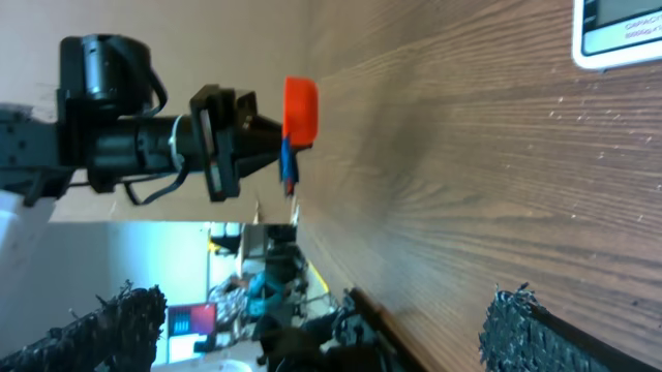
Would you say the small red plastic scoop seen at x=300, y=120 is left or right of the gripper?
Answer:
Pretty sure it's left.
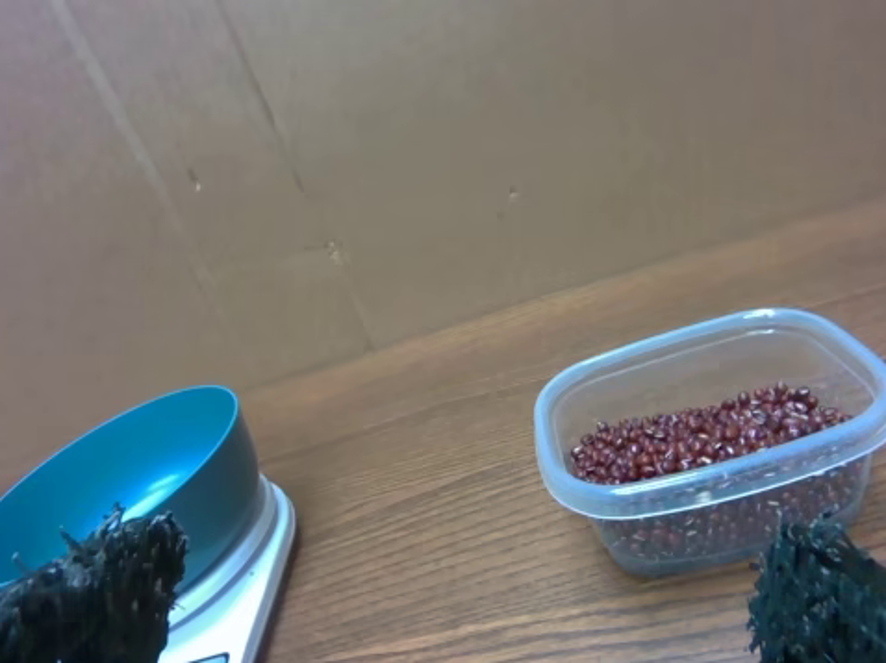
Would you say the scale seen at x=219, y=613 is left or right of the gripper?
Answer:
Pretty sure it's left.
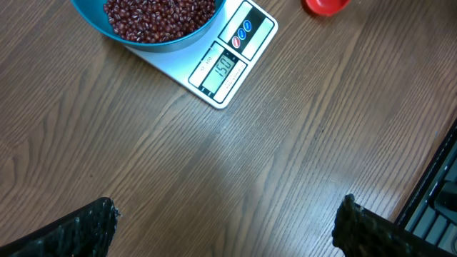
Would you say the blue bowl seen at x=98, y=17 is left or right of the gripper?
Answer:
Pretty sure it's left.
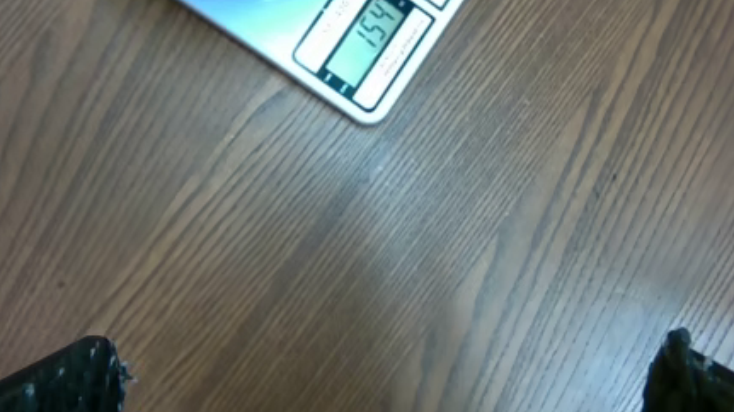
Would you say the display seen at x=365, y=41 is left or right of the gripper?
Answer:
Pretty sure it's left.
